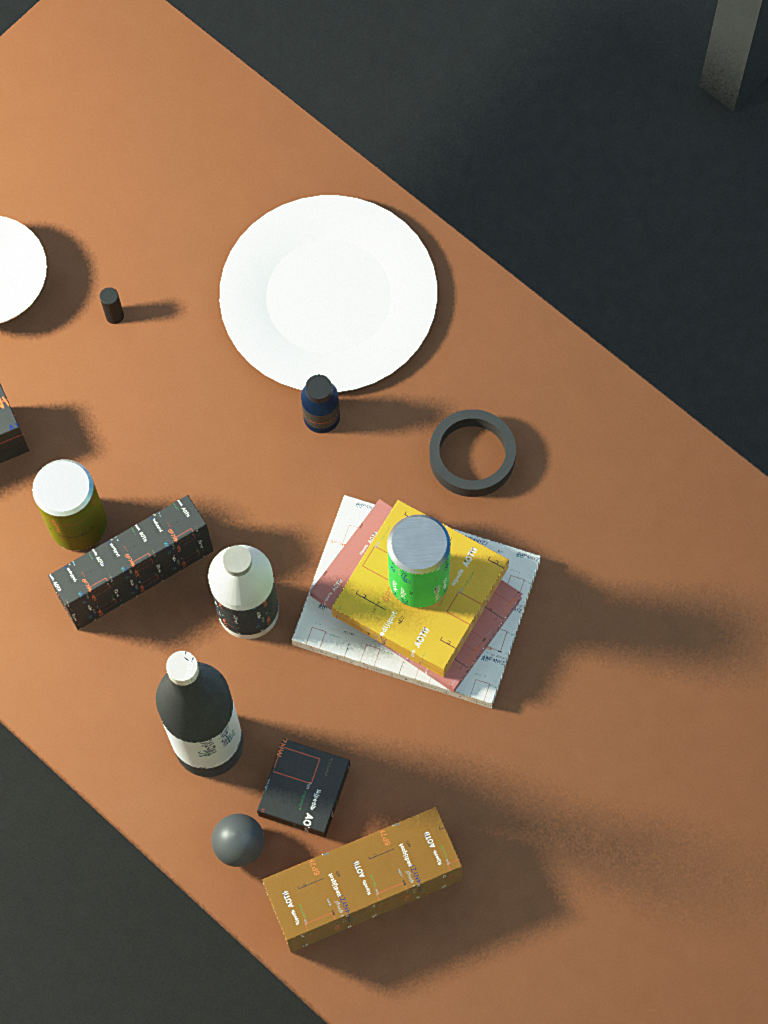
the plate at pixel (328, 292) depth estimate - 265 centimeters
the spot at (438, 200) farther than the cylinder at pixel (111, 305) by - 85 centimeters
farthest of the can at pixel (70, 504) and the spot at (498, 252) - The spot at (498, 252)
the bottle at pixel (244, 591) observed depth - 238 centimeters
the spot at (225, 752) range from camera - 239 centimeters
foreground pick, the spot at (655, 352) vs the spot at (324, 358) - The spot at (324, 358)
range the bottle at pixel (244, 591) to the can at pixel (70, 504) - 22 centimeters
